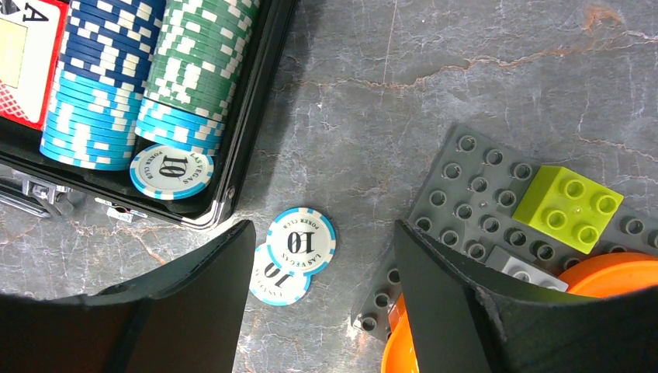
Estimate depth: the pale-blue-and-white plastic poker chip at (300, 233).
193 mm

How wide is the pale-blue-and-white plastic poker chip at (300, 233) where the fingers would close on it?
40 mm

